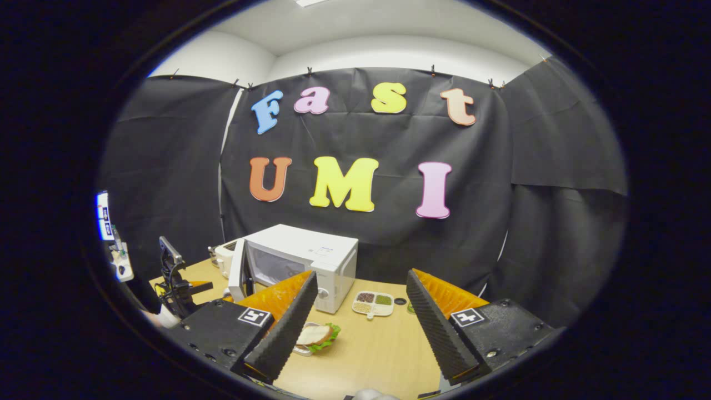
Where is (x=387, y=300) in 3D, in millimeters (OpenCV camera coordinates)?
(128, 460, 640)

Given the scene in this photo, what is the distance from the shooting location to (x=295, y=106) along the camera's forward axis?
35.98 inches

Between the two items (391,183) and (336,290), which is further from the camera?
(391,183)

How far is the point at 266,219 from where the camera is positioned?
1052mm

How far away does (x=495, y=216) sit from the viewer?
0.731 metres

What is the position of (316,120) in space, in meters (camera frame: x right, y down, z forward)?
(-0.242, -0.556, 0.915)

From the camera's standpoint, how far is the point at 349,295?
26.98 inches

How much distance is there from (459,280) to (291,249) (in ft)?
2.983

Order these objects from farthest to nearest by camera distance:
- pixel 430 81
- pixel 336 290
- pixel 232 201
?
pixel 232 201 > pixel 430 81 > pixel 336 290

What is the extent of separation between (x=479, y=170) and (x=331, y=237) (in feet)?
2.714

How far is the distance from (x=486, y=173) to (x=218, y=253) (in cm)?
132.6

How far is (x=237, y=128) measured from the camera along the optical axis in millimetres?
1044

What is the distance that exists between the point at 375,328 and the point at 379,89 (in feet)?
4.274

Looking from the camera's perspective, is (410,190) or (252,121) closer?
(410,190)

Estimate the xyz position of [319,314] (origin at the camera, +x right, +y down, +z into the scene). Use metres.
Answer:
(-0.144, 0.465, 0.535)

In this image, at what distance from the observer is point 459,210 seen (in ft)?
2.611

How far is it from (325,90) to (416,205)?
938 mm

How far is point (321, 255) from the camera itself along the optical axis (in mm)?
576

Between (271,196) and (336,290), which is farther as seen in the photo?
(271,196)

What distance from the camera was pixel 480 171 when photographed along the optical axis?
741 mm

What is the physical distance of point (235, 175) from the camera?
3.540 ft

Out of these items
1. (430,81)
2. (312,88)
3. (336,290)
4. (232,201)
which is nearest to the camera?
(336,290)

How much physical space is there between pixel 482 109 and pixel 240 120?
5.545 feet
